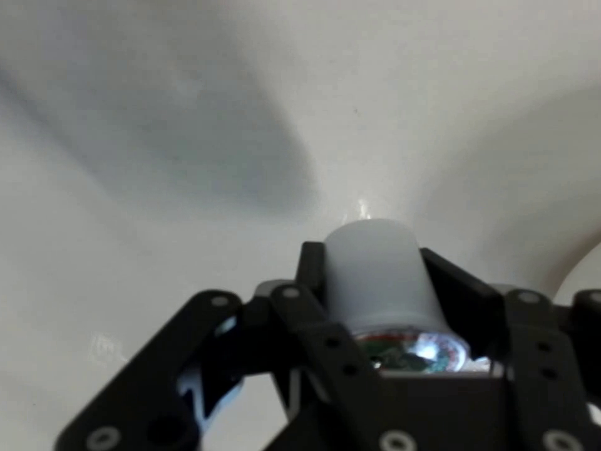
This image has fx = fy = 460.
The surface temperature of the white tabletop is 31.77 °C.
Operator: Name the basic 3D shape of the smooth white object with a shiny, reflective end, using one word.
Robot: Cylinder
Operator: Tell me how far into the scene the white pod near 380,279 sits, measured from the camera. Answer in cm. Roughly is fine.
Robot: 14 centimeters
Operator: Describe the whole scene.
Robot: A black mechanical gripper holds a small white object with a shiny, reflective end above a plain white surface. Soft grey shadows fall across the surface, and part of another white, rounded object shows at the right edge.
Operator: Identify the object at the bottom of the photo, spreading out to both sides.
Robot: It is a black robotic gripper with metal fasteners.
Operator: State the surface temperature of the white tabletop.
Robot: The surface temperature of the white tabletop is 31.77 °C.
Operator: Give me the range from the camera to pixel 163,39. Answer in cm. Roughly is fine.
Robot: 14 centimeters
